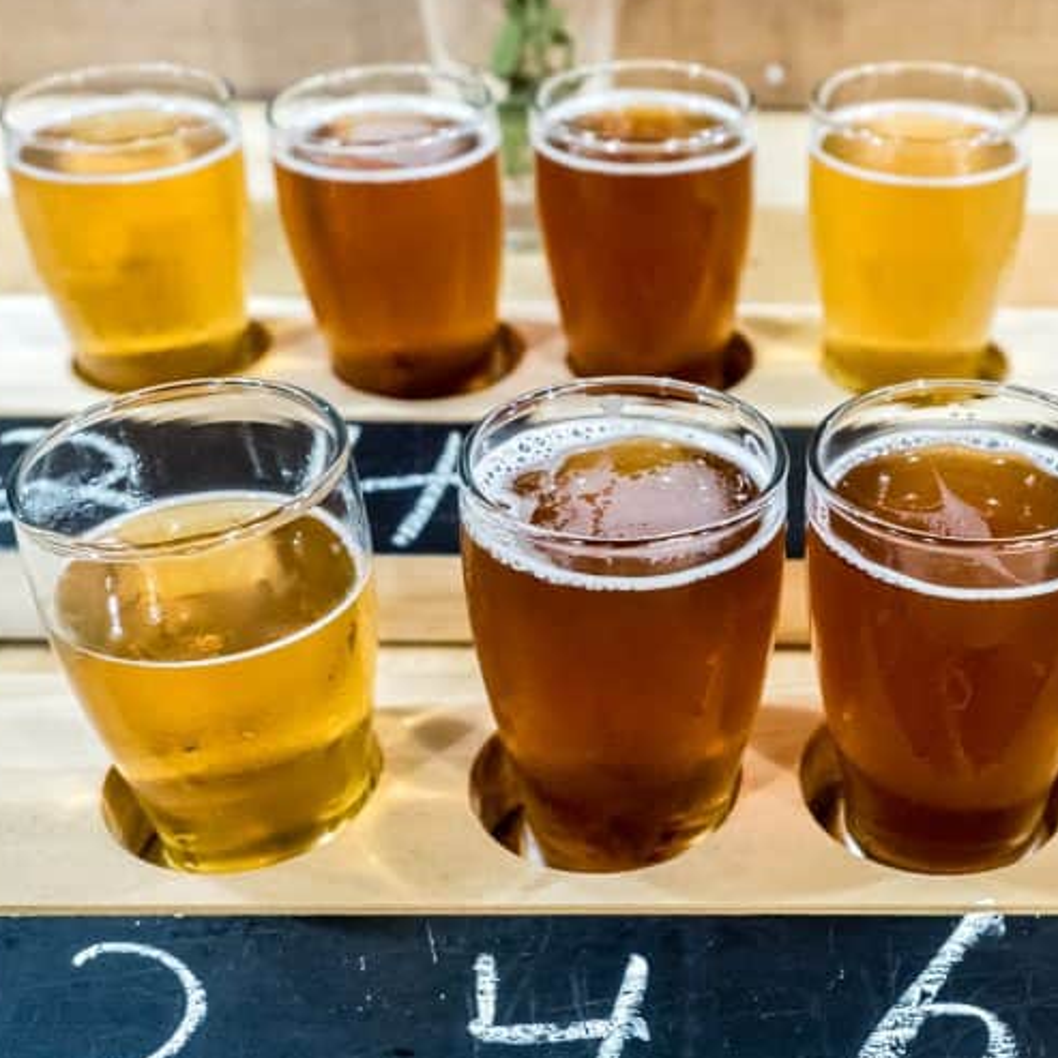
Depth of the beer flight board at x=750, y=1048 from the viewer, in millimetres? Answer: Approximately 496mm.
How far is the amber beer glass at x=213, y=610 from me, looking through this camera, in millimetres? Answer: Approximately 518mm.
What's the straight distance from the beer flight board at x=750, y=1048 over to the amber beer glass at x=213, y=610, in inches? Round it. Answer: Approximately 5in.
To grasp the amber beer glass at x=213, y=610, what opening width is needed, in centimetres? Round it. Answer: Approximately 6cm.
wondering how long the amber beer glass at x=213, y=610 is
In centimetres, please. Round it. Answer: Approximately 9cm.
